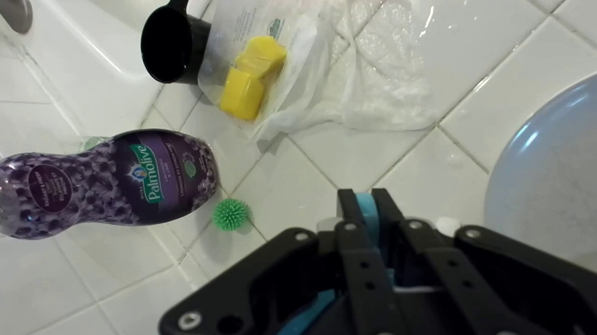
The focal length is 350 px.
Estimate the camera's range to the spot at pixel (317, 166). Depth: 36.7 cm.
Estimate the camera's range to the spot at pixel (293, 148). Depth: 37.8 cm.
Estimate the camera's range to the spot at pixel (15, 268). Depth: 35.8 cm.
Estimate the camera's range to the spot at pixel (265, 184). Depth: 40.1 cm.
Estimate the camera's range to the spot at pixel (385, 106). Depth: 32.4 cm.
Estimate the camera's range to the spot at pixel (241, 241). Depth: 42.9 cm.
